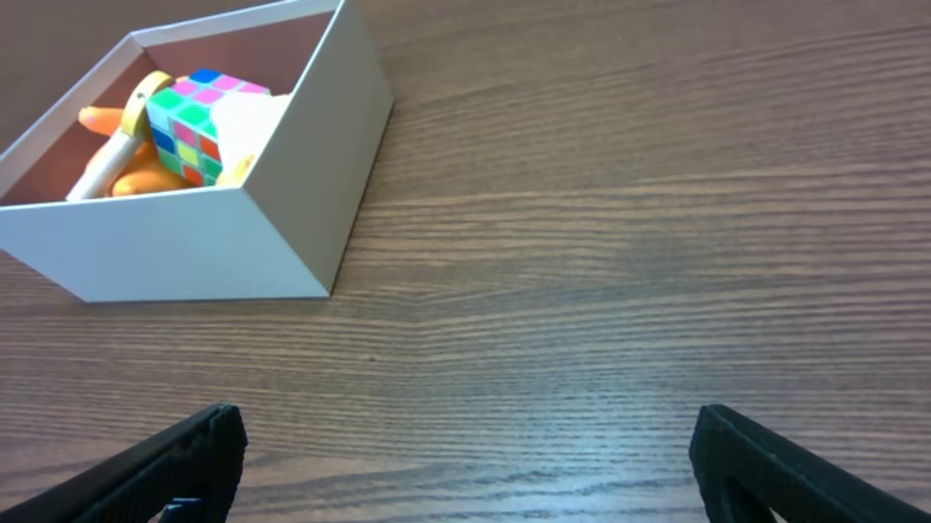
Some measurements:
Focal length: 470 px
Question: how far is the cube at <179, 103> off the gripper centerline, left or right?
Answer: 0.174 m to the left.

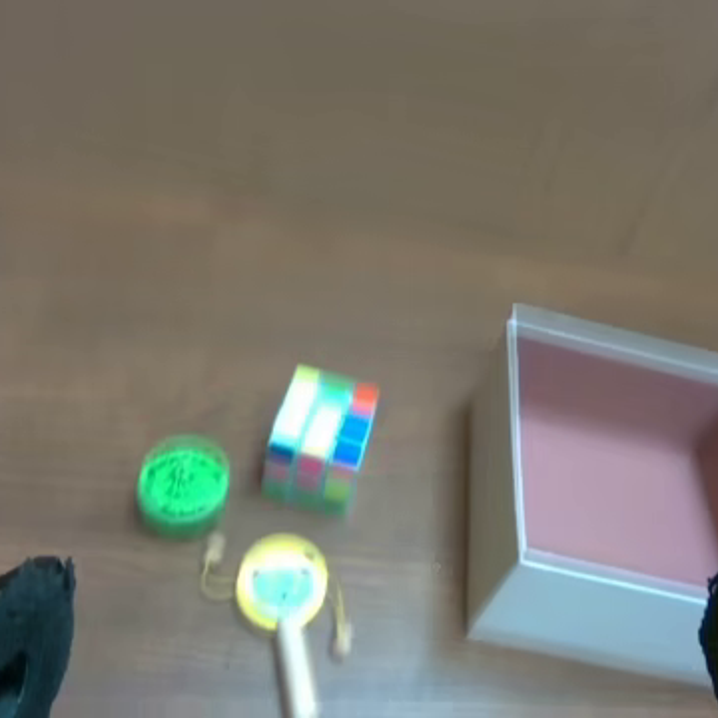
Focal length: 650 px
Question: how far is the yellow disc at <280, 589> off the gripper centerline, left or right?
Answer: 0.063 m to the left.

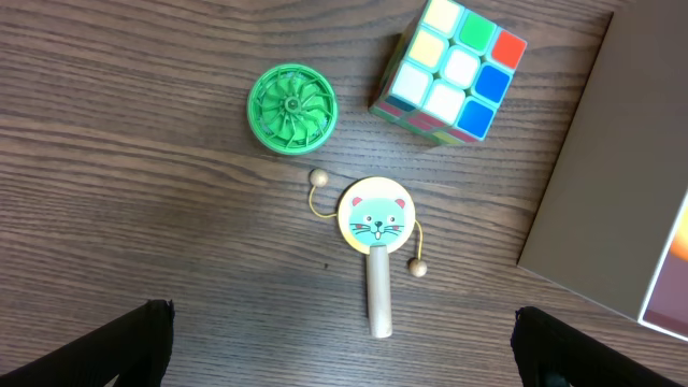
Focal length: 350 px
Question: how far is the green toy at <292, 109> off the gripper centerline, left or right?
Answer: 0.029 m to the left.

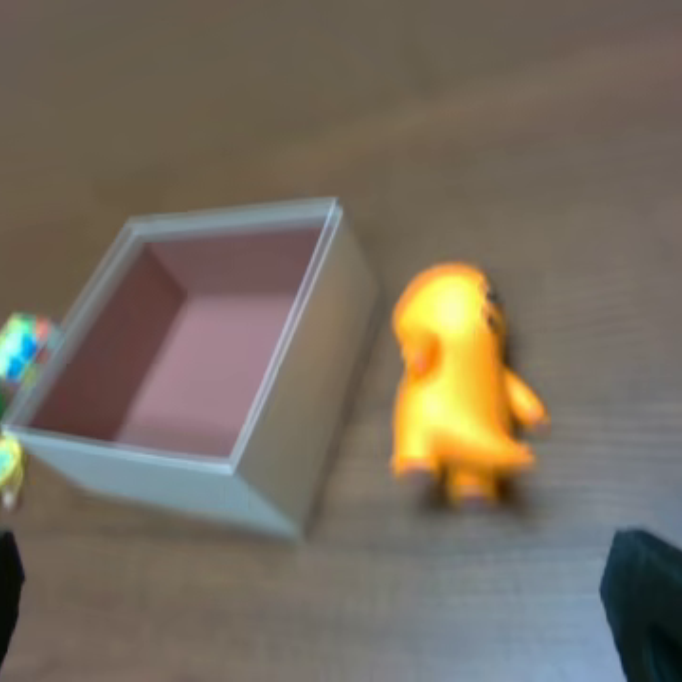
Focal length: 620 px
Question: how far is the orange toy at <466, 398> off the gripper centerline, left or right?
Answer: 0.082 m to the right.

